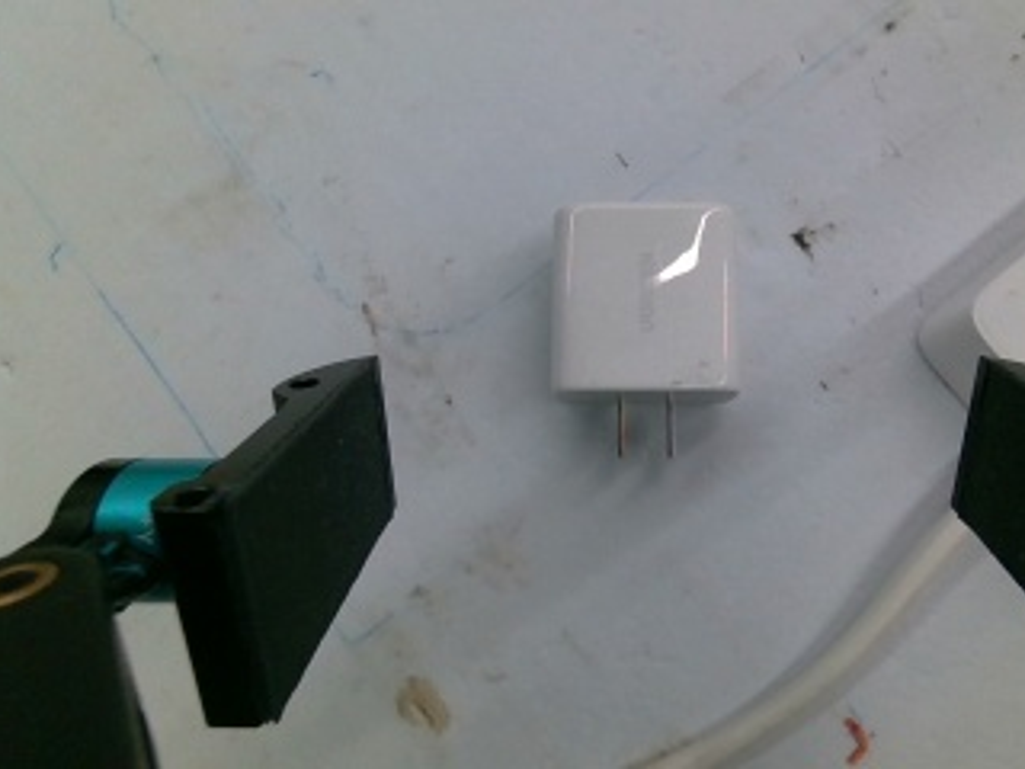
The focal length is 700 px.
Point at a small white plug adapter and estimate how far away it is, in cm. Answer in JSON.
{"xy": [645, 302], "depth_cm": 17.3}
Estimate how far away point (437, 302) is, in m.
0.201
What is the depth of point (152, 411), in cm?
19.6
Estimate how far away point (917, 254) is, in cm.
20.3
